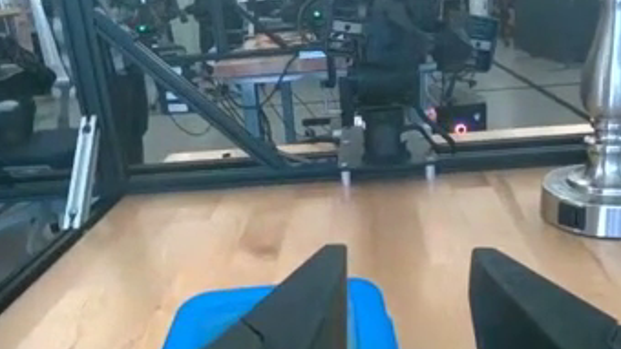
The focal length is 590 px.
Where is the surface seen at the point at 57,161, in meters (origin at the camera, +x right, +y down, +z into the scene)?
(-0.332, -0.016, 0.804)

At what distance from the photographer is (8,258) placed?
254.0cm

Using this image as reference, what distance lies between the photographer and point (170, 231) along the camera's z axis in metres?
0.657

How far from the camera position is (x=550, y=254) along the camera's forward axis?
509 millimetres

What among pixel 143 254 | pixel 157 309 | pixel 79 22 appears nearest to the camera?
pixel 157 309

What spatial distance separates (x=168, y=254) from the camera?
0.594 metres

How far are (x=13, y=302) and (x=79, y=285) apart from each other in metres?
0.054

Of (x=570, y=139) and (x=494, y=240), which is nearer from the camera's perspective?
(x=494, y=240)

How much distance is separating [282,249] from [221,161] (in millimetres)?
257

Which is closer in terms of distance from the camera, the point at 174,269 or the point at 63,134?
the point at 174,269

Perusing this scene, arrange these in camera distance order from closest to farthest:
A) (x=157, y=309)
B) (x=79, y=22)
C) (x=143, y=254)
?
(x=157, y=309), (x=143, y=254), (x=79, y=22)

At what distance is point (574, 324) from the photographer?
2.85 inches

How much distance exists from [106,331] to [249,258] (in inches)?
5.88

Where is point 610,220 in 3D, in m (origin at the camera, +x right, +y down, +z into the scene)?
(0.277, 0.042, 0.523)

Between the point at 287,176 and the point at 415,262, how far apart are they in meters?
0.281

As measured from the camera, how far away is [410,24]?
1.904ft

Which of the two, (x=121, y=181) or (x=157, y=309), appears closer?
(x=157, y=309)

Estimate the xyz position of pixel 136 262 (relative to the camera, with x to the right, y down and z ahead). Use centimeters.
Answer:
(-16.9, 8.6, 58.8)

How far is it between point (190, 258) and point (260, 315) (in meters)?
0.522

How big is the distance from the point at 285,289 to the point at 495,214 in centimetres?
55.5

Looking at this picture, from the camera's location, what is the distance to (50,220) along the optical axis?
0.745 meters

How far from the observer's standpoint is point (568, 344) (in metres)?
0.067

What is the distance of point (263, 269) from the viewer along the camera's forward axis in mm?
541
